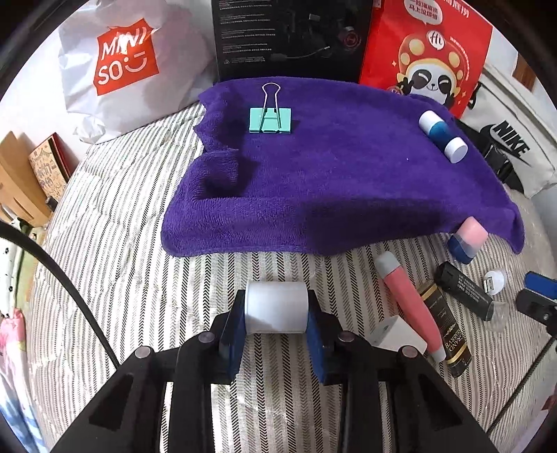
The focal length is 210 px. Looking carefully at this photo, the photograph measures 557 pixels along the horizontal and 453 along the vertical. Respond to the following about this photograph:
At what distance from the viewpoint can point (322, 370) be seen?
0.067m

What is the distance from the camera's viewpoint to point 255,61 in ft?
0.699

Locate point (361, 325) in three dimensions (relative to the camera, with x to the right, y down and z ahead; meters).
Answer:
(0.054, 0.052, 0.117)

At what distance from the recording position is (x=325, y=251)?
13.4cm

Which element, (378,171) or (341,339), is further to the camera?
(378,171)

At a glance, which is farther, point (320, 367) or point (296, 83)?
point (296, 83)

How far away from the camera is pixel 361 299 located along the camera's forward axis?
0.410 ft

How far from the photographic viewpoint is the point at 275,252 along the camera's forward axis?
14.0cm

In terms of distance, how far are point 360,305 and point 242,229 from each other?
8.7 centimetres

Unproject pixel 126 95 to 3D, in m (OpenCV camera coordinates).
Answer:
(-0.177, -0.174, 0.161)

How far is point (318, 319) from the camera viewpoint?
0.091 meters

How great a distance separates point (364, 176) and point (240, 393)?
18.7cm

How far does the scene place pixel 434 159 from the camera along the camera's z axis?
0.192 m

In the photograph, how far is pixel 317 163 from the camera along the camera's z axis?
0.569 feet

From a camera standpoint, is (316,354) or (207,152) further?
(207,152)

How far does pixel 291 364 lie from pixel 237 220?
8.7cm

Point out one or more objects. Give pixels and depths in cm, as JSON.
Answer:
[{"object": "purple towel", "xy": [330, 167], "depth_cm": 17.2}, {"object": "striped bed", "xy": [121, 244], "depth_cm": 14.3}]

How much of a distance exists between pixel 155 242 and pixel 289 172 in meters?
0.120
